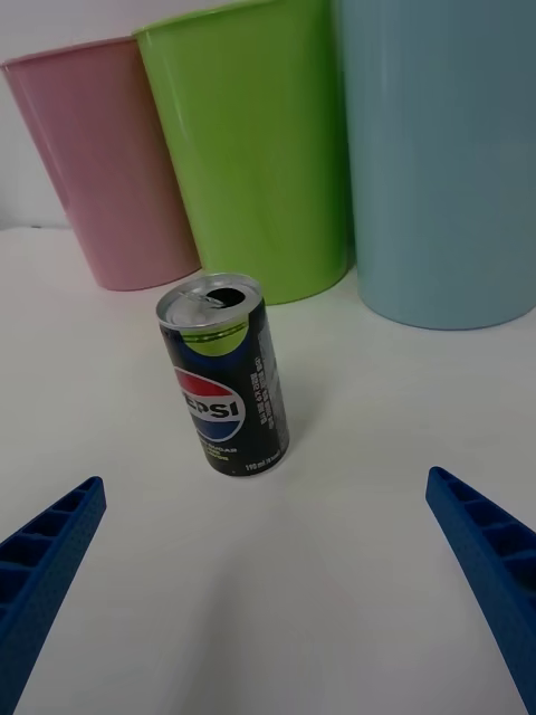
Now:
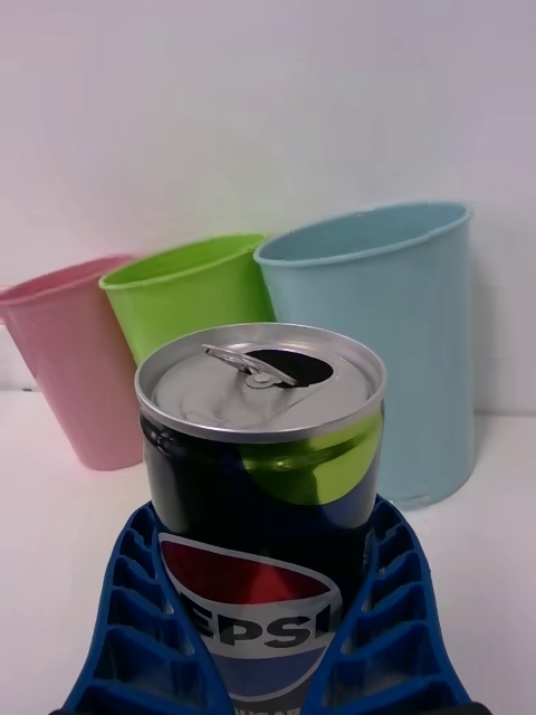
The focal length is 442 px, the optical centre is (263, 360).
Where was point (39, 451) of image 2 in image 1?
[51, 276]
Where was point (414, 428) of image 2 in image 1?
[497, 223]
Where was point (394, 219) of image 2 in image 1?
out of view
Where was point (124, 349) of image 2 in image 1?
[153, 140]
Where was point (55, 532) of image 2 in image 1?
[70, 339]
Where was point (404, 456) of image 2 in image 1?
[477, 260]
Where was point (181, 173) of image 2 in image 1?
out of view
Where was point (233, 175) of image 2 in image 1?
out of view
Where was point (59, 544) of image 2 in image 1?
[76, 349]
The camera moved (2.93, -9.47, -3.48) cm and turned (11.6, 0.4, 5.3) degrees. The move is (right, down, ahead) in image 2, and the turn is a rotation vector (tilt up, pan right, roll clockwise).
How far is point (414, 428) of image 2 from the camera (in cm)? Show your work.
Match in image 1: (497, 223)
Lens distortion: small
With the camera's turn undone = (497, 223) rotated by (-11.6, -0.4, -5.3) degrees = (474, 297)
Parallax in y = 297 − 428 = -131 px
Pixels from centre = 297 − 360 = -63 px
Depth = (focal length × move down − pixels from centre × move ahead) / parallax = (442 × (-9.47) − (-63) × (-3.48)) / (-131) = (-4185.74 − 219.24) / (-131) = -4404.98 / (-131) = 33.6 cm
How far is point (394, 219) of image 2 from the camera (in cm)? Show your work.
Match in image 1: out of view, so can't triangulate
Depth ≈ 38.8 cm
